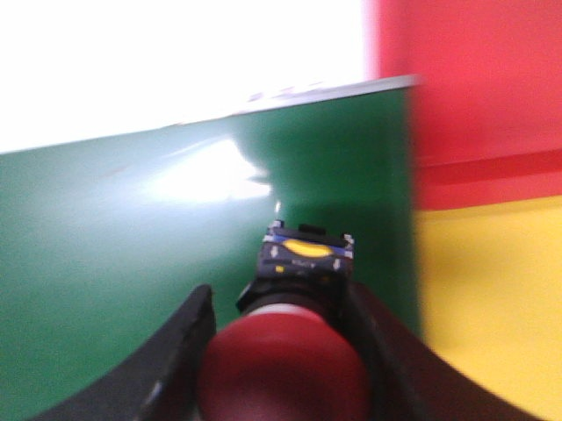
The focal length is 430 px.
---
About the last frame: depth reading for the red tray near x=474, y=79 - 259 millimetres
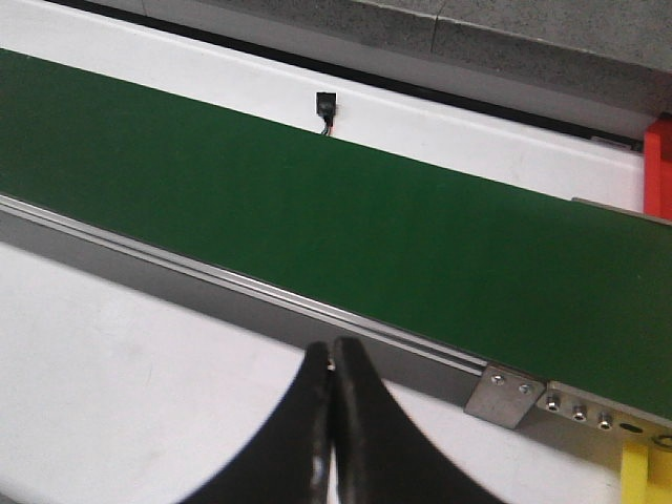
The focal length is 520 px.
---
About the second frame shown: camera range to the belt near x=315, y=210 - 365 millimetres
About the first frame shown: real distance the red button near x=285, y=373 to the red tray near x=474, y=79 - 235 millimetres
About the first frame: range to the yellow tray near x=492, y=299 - 269 millimetres
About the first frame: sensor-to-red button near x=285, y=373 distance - 82 millimetres
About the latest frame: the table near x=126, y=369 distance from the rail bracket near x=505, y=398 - 251 millimetres
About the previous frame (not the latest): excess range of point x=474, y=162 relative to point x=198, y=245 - 54 millimetres
